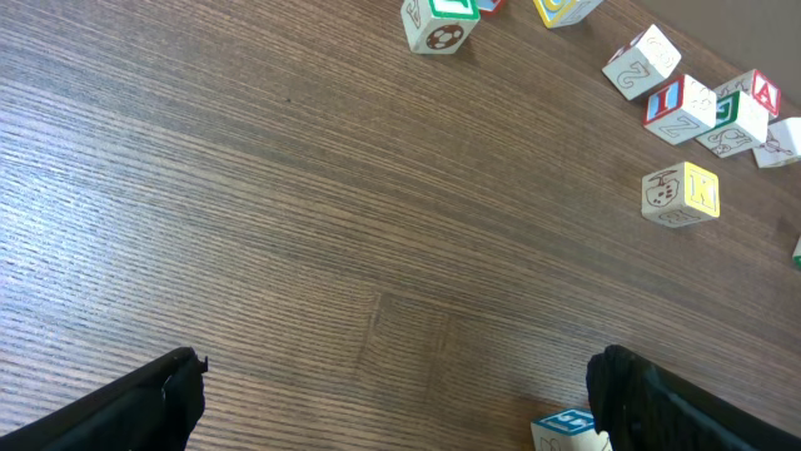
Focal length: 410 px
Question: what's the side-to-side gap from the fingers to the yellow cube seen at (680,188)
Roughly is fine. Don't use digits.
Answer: seventeen centimetres right

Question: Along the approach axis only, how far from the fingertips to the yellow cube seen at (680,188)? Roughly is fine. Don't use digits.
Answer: sixteen centimetres

